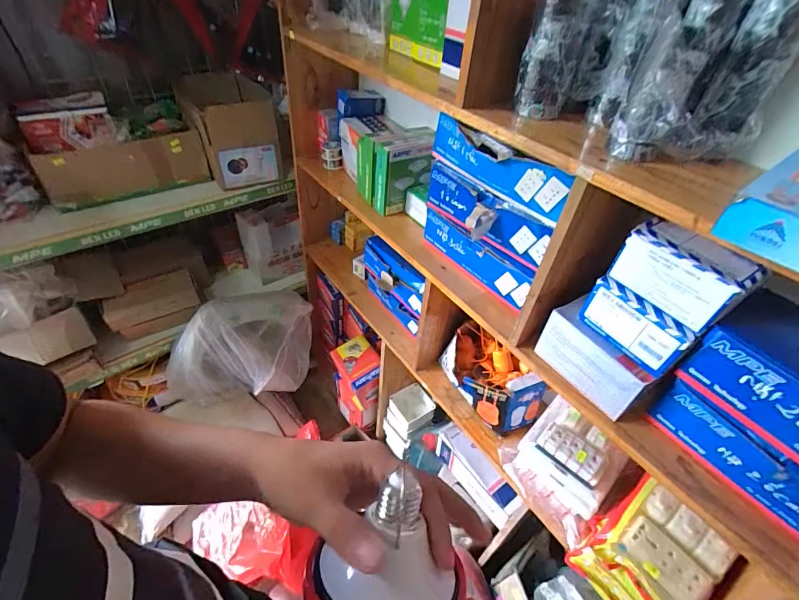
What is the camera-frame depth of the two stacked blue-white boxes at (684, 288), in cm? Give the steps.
Edge pixels: (716, 243), (627, 356)
True size parallel to the image plane ≈ 17.4 cm
Apparent size = √((716 − 627)² + (356 − 243)²) = 144 px
Focal length ≈ 390 px
Distance = focal length × true size ÷ apparent size = 390 × 17.4 ÷ 144 = 47.1 cm
